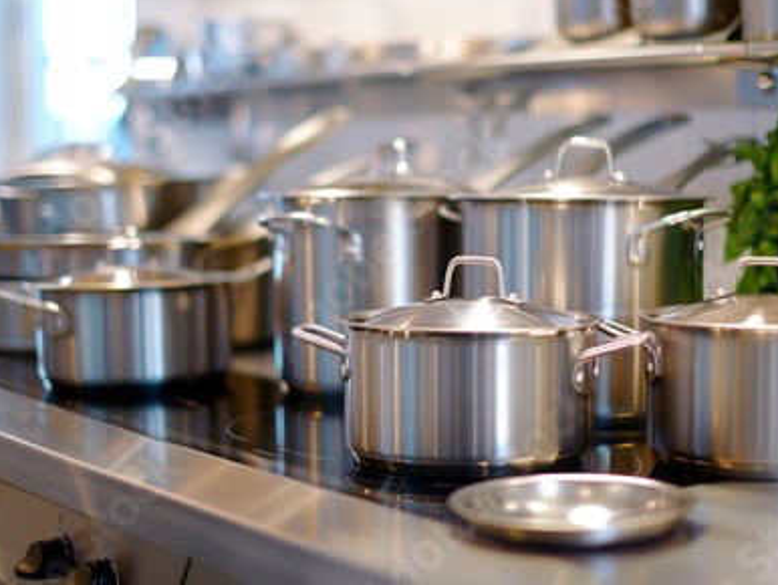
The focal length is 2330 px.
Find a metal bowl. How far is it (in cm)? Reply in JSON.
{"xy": [571, 509], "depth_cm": 172.4}
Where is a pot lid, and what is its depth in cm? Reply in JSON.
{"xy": [472, 313], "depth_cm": 189.1}
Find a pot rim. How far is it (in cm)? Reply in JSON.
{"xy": [464, 333], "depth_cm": 185.3}
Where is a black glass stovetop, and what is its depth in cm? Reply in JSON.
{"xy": [289, 434], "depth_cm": 213.5}
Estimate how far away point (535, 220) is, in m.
2.094
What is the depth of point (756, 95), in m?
2.409
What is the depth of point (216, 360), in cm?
243.0
